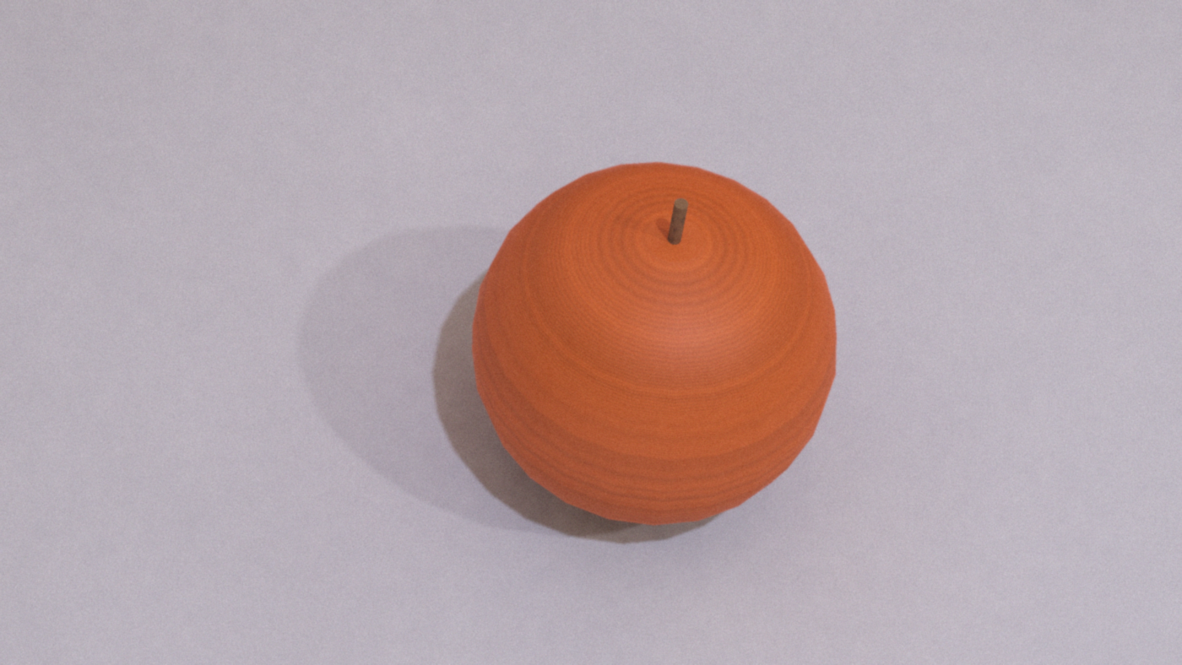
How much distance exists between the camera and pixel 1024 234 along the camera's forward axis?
0.37m

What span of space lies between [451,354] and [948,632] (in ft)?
0.40

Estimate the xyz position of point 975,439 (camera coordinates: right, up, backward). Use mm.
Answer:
(85, -24, -332)

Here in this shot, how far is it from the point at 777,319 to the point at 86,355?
154 mm

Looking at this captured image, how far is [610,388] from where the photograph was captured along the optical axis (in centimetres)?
26.6

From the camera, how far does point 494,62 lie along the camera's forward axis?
38.7 cm

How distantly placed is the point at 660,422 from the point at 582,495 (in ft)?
0.09

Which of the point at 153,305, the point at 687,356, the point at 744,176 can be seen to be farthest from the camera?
the point at 744,176

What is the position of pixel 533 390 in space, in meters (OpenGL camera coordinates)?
(-0.011, -0.011, -0.273)

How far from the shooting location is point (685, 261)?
27.0cm

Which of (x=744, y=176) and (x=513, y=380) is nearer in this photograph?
(x=513, y=380)

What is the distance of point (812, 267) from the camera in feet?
0.94

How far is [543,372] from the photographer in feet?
0.89

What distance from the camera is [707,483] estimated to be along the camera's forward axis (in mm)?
276

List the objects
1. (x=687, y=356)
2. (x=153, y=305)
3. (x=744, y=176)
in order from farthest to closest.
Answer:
(x=744, y=176)
(x=153, y=305)
(x=687, y=356)

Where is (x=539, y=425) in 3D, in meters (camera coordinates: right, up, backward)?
(-0.009, -0.017, -0.275)

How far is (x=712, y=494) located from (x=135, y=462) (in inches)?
4.83

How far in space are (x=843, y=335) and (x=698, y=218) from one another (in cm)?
8.3

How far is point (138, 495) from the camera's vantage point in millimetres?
309

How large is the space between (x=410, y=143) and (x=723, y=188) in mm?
110

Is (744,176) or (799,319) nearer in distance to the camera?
(799,319)

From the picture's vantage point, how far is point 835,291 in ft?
1.16

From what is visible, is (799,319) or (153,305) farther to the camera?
(153,305)
